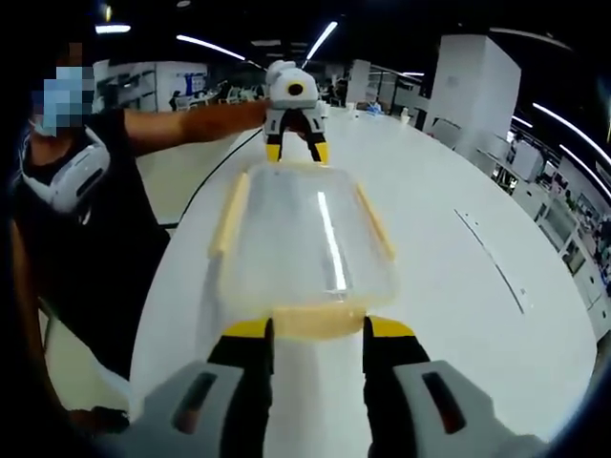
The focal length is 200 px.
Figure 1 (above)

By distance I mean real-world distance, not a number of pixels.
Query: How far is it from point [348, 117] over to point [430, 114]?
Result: 97.9 in
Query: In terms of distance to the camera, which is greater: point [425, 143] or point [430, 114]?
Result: point [430, 114]
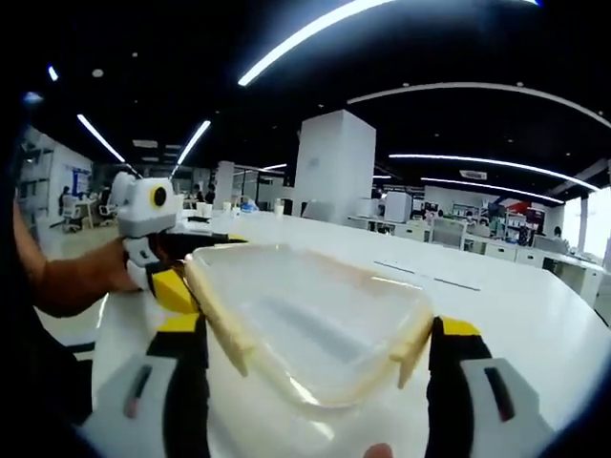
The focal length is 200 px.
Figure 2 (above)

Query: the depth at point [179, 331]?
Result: 2.9 in
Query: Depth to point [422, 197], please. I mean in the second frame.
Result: 218.6 in
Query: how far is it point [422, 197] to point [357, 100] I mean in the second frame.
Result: 158.5 in
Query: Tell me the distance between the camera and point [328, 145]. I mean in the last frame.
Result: 124.2 in
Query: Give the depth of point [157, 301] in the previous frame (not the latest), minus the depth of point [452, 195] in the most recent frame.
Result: -195.1 in
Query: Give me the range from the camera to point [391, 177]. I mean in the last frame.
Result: 214.1 in
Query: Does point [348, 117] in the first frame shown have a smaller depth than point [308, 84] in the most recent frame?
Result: yes
